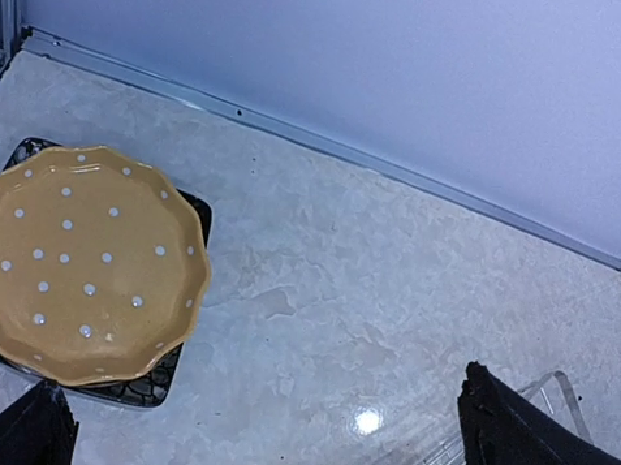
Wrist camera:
**Suppose the image is cut down the middle and the two halves trade places. Would the part of the black square plate @ column 137, row 388 then sit in the right-hand half?
1) no
2) yes**
2

**Moving sideways at a steady speed, the black square plate @ column 137, row 388 would exit the picture quickest by heading which way, left or right?
1) left
2) right**
1

